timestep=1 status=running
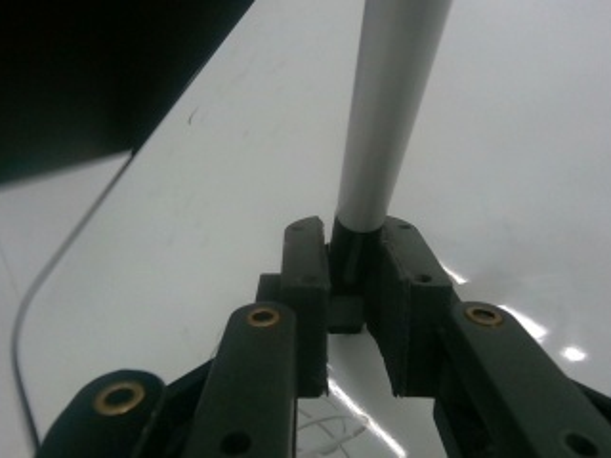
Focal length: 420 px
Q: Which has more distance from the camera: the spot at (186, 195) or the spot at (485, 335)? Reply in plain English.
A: It's the spot at (186, 195).
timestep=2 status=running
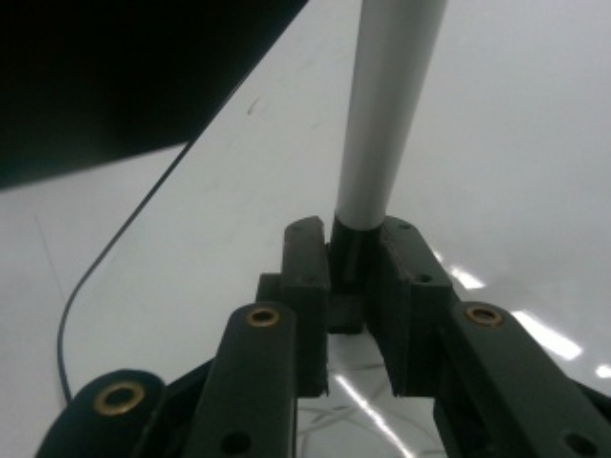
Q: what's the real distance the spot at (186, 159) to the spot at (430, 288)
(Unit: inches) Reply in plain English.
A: Roughly 5.8 in in a straight line.
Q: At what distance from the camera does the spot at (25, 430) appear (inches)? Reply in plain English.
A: Roughly 7.5 in.
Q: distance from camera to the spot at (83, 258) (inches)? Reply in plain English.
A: 11.1 in, roughly.
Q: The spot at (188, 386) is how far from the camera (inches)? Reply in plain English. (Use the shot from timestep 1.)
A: Maybe 2.6 in.
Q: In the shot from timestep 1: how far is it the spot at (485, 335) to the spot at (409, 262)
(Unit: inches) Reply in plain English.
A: I'd say 0.8 in.
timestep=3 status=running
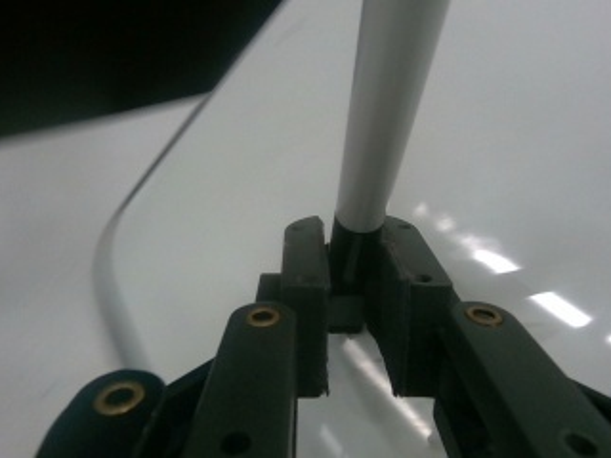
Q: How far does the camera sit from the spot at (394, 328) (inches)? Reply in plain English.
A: Looks like 3.2 in.
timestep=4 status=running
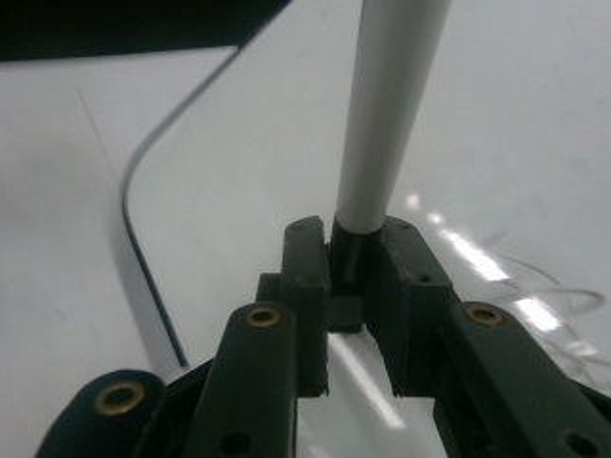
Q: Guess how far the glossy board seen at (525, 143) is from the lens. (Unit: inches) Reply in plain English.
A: Somewhere near 4.5 in.
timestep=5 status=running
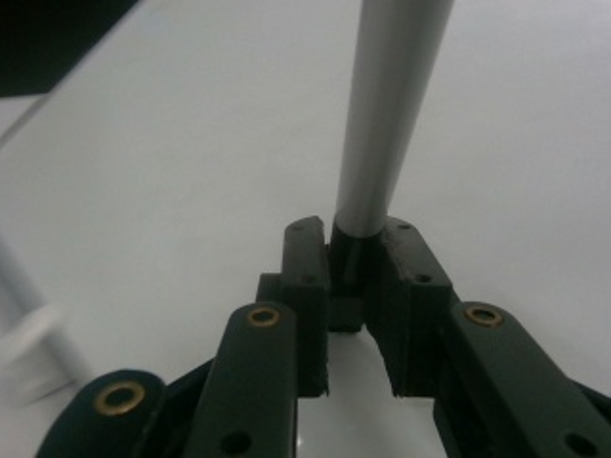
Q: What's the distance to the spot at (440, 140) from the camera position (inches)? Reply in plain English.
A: Approximately 5.2 in.
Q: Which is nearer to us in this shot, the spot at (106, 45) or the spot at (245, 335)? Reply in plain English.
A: Going with the spot at (245, 335).
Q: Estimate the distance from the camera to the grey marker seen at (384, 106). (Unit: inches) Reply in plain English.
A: Looks like 2.5 in.
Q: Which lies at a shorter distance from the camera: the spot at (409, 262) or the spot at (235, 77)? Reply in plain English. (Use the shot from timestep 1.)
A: The spot at (409, 262) is the nearer one.
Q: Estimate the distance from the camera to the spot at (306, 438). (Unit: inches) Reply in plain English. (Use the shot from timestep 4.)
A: Maybe 4.4 in.
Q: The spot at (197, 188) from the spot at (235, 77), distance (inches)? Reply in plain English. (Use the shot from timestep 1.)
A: 2.2 in or so.
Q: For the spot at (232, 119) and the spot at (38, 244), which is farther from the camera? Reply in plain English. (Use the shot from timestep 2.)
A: The spot at (38, 244), by depth.
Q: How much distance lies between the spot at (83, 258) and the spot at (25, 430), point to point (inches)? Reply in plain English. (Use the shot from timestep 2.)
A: That's roughly 4.7 in.
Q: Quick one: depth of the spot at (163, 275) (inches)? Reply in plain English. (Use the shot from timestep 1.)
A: 6.5 in or so.
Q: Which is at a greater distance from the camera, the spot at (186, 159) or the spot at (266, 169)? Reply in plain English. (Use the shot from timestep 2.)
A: The spot at (186, 159), I'd say.
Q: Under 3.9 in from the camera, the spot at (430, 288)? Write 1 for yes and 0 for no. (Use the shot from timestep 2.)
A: 1
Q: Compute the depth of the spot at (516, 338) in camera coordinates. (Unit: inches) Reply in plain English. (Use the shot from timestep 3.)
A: Roughly 2.5 in from the viewpoint.
